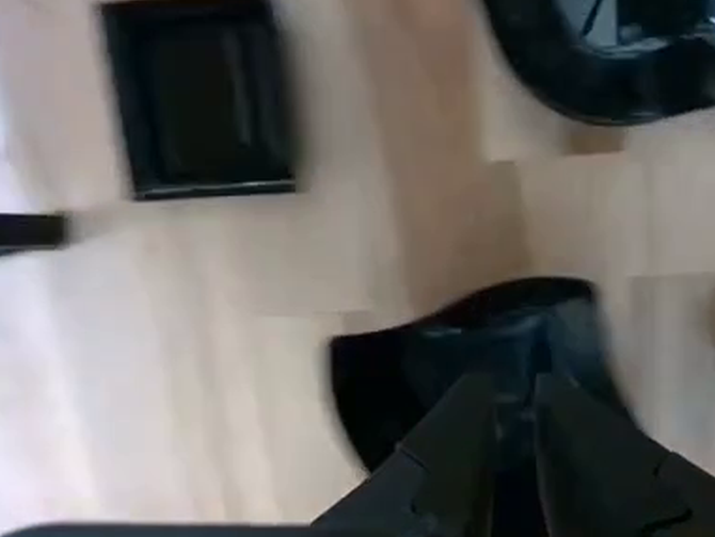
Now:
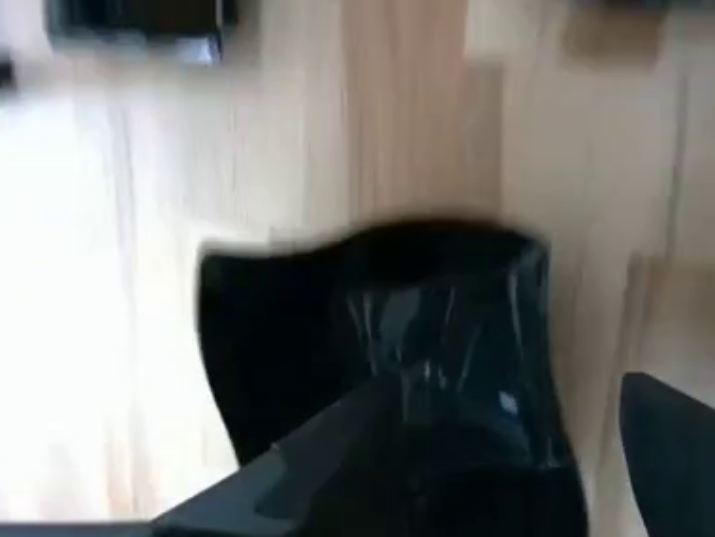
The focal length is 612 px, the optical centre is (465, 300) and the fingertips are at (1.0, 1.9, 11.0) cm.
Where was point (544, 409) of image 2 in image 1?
[609, 394]
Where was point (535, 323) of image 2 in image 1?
[594, 339]
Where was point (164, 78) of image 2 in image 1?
[226, 208]
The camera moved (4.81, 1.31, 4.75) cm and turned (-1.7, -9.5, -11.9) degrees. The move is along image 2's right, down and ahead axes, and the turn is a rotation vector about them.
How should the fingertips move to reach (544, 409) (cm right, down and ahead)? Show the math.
In image 1: (609, 394)
Lens distortion: small
Without the rotation = (609, 394) rotated by (1.7, 9.5, 11.9) degrees = (697, 420)
Parallax in x = 697 - 544 = 153 px
Pixels from centre = 697 - 465 = 232 px
Depth = (focal length × move right - pixels from centre × move ahead) / parallax = (612 × 4.81 - 232 × 4.75) / 153 = (2943.72 - 1102) / 153 = 1841.72 / 153 = 12.0 cm
Right of the camera = (x - centre x) × depth / focal length = (544 - 465) × 12.0 / 612 = 1.5 cm
Down from the camera = (y - centre y) × depth / focal length = (409 - 300) × 12.0 / 612 = 2.1 cm
Offset = (right, down, depth) - fingertips = (1.5, 2.1, 12.0) - (1.0, 1.9, 11.0) = (0.5, 0.2, 1.0) cm
Is that point where the fingertips would close? maybe
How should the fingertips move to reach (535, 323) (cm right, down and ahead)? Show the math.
In image 1: (594, 339)
Lens distortion: small
Without the rotation = (594, 339) rotated by (1.7, 9.5, 11.9) degrees = (694, 360)
Parallax in x = 694 - 535 = 159 px
Pixels from centre = 694 - 465 = 229 px
Depth = (focal length × move right - pixels from centre × move ahead) / parallax = (612 × 4.81 - 229 × 4.75) / 159 = (2943.72 - 1087.75) / 159 = 1855.97 / 159 = 11.7 cm
Right of the camera = (x - centre x) × depth / focal length = (535 - 465) × 11.7 / 612 = 1.3 cm
Down from the camera = (y - centre y) × depth / focal length = (323 - 300) × 11.7 / 612 = 0.4 cm
Offset = (right, down, depth) - fingertips = (1.3, 0.4, 11.7) - (1.0, 1.9, 11.0) = (0.3, -1.5, 0.7) cm
Is that point where the fingertips would close? maybe
